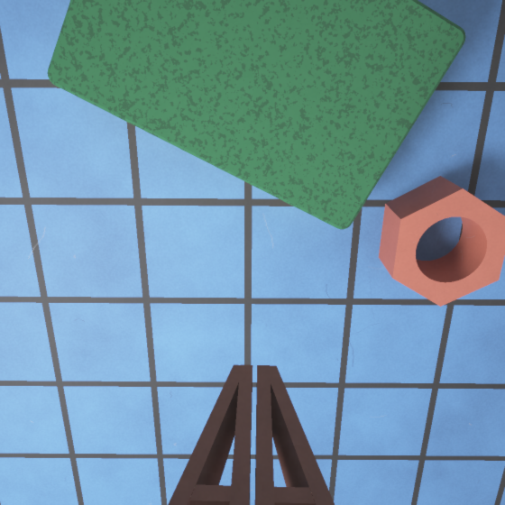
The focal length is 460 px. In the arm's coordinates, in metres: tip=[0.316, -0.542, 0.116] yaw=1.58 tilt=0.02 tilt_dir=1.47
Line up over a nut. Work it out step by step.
Nut: at (458, 264)
Spot straight below the gripper: (253, 220)
Offset right in the picture ≈ 0.077 m
Offset up in the picture ≈ -0.013 m
Picture right, in the arm's axes = (cos(yaw), sin(yaw)) = (cos(1.58), sin(1.58)) = (-0.009, 1.000)
Picture up, in the arm's axes = (-sin(yaw), cos(yaw)) = (-1.000, -0.009)
Move = offset right × picture right + offset up × picture up = 0.077 × (-0.009, 1.000) + (-0.013) × (-1.000, -0.009) = (0.012, 0.077) m
Target = tip + move = (0.316, -0.542) + (0.012, 0.077) = (0.328, -0.465) m
Length of the move = √(0.012² + 0.077²) = 0.078 m
Lined up before moving (within 0.02 m)? 0.078 ≥ 0.02, so no
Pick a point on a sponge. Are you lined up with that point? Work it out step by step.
Sponge: at (265, 85)
Spot straight below the gripper: (253, 220)
Offset right in the picture ≈ 0.002 m
Offset up in the picture ≈ 0.051 m
Picture right, in the arm's axes = (cos(yaw), sin(yaw)) = (cos(1.58), sin(1.58)) = (-0.009, 1.000)
Picture up, in the arm's axes = (-sin(yaw), cos(yaw)) = (-1.000, -0.009)
Move = offset right × picture right + offset up × picture up = 0.002 × (-0.009, 1.000) + 0.051 × (-1.000, -0.009) = (-0.051, 0.002) m
Target = tip + move = (0.316, -0.542) + (-0.051, 0.002) = (0.265, -0.540) m
Length of the move = √((-0.051)² + 0.002²) = 0.051 m
Lined up (within 0.02 m)? 0.051 ≥ 0.02, so no
